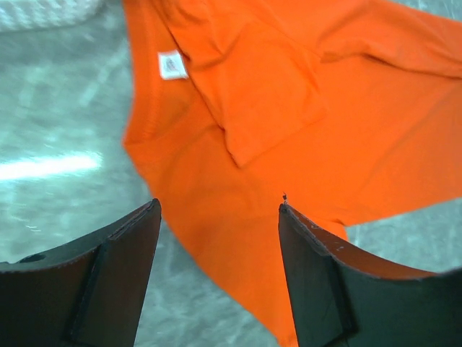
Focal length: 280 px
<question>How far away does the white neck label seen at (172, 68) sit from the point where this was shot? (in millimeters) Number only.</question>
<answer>294</answer>
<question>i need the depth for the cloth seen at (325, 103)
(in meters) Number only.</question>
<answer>0.38</answer>
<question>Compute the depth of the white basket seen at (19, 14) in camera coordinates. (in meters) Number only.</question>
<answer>0.24</answer>
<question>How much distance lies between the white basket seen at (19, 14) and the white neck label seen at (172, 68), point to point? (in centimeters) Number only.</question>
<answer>14</answer>
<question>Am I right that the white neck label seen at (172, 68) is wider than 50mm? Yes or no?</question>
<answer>No.</answer>
